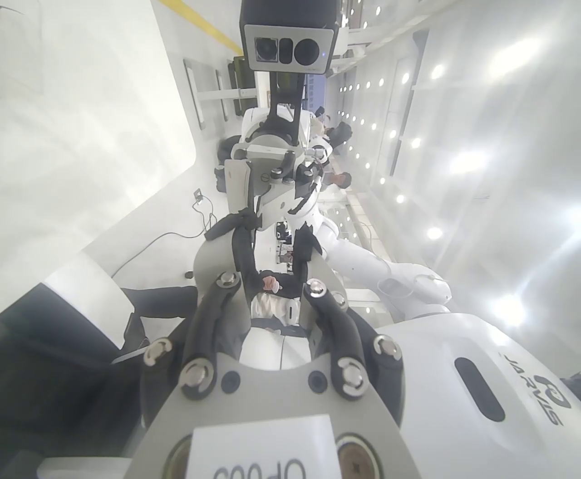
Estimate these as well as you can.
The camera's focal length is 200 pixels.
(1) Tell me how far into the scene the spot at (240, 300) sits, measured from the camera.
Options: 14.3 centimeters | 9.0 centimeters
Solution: 9.0 centimeters
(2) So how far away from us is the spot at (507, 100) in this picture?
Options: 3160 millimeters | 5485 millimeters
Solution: 3160 millimeters
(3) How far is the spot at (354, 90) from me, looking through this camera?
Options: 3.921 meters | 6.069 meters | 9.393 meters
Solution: 6.069 meters
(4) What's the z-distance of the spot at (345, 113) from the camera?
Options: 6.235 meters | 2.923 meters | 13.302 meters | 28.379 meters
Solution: 6.235 meters
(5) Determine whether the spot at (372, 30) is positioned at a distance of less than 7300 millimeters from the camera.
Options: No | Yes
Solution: Yes
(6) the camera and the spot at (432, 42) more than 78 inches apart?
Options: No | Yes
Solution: Yes
